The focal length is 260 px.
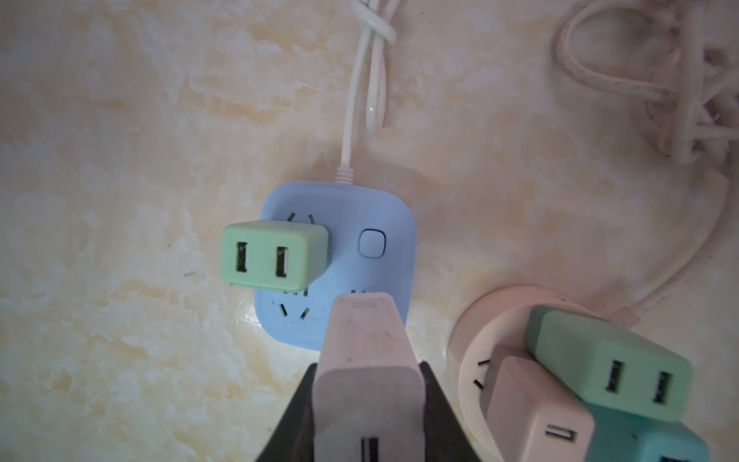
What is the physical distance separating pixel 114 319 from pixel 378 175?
238 millimetres

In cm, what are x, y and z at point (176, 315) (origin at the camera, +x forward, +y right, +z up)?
(20.3, -15.0, -6.2)

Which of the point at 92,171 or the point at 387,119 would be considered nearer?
the point at 387,119

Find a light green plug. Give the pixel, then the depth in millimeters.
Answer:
(271, 260), 112 millimeters

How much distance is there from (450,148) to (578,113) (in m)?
0.081

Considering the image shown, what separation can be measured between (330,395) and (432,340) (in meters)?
0.131

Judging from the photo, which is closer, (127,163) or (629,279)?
(629,279)

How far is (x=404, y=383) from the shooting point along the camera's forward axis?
0.232 feet

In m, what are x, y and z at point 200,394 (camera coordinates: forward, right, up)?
(0.207, -0.134, -0.122)

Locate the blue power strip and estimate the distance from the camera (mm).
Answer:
(360, 247), 153 mm

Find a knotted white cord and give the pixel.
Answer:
[377,62]

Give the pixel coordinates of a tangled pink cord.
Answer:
[679, 80]

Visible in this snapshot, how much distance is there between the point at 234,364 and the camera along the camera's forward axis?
202 millimetres

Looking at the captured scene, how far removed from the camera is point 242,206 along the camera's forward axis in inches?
7.49

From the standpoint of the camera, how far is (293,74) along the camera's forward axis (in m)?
0.178

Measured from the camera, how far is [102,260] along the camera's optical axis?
0.205m

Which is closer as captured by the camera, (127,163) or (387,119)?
(387,119)

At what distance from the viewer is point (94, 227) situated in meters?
0.203

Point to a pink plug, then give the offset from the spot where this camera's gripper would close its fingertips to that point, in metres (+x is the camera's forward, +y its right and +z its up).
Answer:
[536, 408], offset (0.015, 0.073, -0.020)

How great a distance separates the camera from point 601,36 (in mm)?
158

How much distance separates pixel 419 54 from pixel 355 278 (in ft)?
0.466

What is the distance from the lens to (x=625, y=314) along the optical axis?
0.515 feet

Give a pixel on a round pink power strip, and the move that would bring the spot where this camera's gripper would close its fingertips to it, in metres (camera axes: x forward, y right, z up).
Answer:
(475, 320), offset (0.070, 0.070, -0.002)
